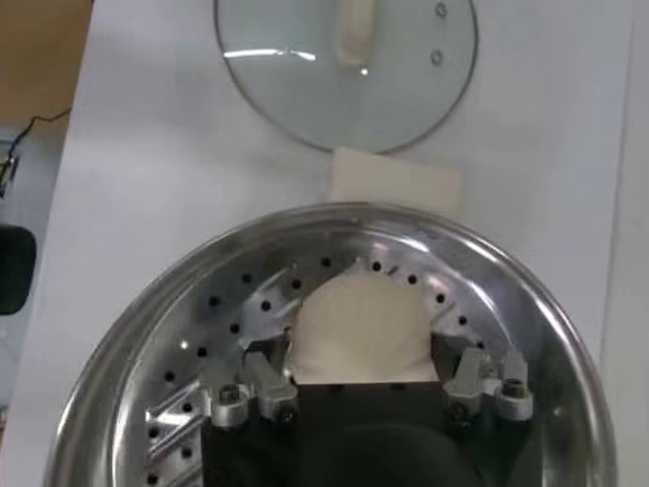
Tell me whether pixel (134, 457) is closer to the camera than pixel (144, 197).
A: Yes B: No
A: Yes
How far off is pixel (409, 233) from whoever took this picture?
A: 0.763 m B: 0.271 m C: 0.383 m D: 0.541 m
B: 0.271 m
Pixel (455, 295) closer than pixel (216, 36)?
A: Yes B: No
A: Yes
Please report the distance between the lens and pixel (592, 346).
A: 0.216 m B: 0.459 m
B: 0.459 m
